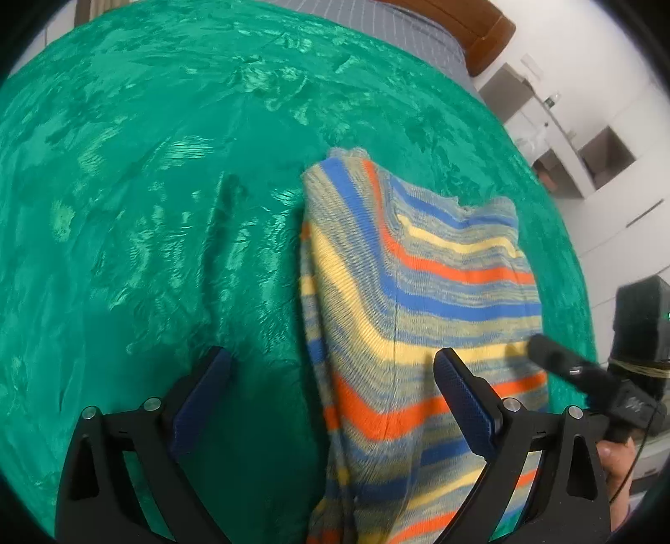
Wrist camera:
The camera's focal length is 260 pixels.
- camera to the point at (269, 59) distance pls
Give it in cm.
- About 20.5 centimetres
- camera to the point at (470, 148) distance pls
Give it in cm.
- About 31.0 centimetres
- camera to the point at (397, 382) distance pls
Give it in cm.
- About 9.1 centimetres
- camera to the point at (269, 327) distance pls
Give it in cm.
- About 10.5 centimetres
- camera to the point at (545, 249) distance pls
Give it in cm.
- About 30.5 centimetres
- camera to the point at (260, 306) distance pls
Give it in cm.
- About 10.7 centimetres
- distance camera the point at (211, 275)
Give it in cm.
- About 10.2 centimetres
